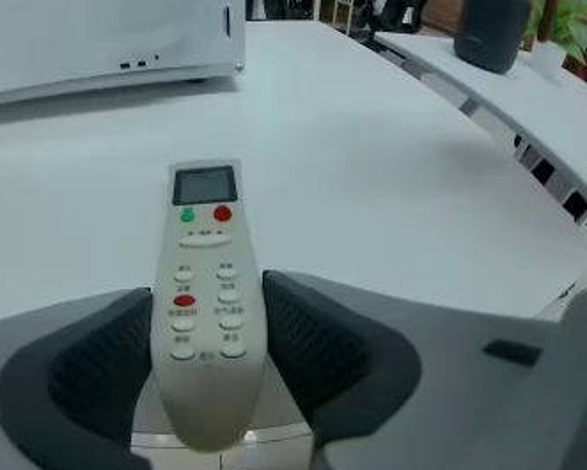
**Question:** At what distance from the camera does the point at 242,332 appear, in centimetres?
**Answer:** 9.3 centimetres

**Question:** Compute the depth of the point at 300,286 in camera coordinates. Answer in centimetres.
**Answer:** 9.9 centimetres

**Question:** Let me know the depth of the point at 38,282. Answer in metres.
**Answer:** 0.098 metres

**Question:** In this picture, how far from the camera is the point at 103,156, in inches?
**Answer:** 6.0 inches

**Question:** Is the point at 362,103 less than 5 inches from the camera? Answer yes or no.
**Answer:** no

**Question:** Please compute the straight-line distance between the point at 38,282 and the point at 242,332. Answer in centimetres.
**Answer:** 10.4 centimetres

